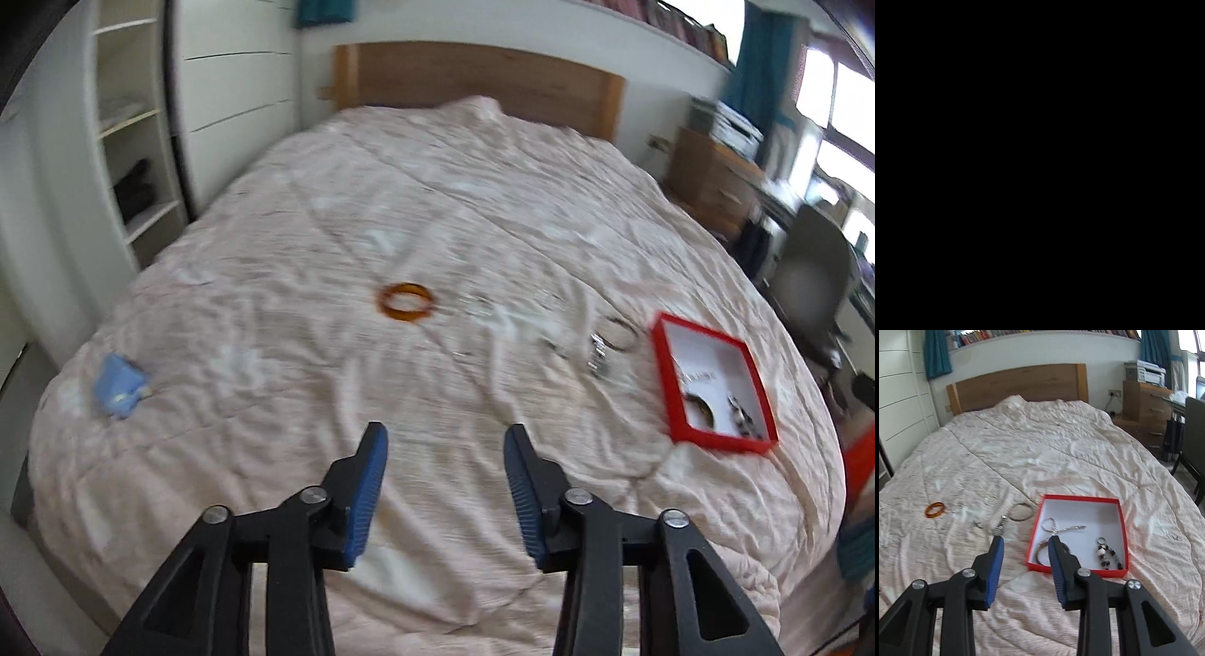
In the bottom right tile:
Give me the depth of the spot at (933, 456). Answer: around 0.885 m
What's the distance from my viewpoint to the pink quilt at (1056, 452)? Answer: around 0.753 m
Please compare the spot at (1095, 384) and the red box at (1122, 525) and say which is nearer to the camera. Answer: the red box at (1122, 525)
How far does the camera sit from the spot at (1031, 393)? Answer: around 1.609 m
